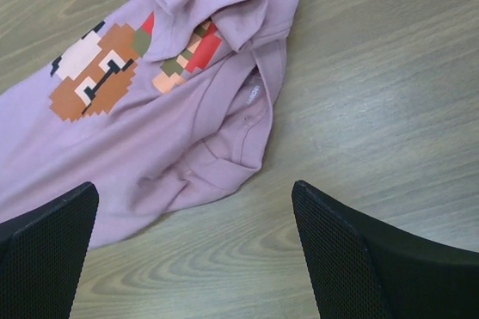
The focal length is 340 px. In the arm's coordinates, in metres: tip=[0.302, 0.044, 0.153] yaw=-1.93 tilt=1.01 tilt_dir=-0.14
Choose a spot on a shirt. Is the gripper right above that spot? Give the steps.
Shirt: at (101, 161)
Going straight down, the gripper lands at: (254, 184)
Gap right in the image ≈ -0.131 m
Gap up in the image ≈ 0.022 m
Image right, in the arm's axes = (cos(yaw), sin(yaw)) = (cos(-1.93), sin(-1.93)) = (-0.352, -0.936)
Image up, in the arm's axes = (-sin(yaw), cos(yaw)) = (0.936, -0.352)
Move = gap right × image right + gap up × image up = -0.131 × (-0.352, -0.936) + 0.022 × (0.936, -0.352) = (0.067, 0.115) m
Goal = tip + move = (0.302, 0.044) + (0.067, 0.115) = (0.369, 0.159) m
Length of the move = √(0.067² + 0.115²) = 0.133 m
Lined up (within 0.02 m)? 0.133 ≥ 0.02, so no
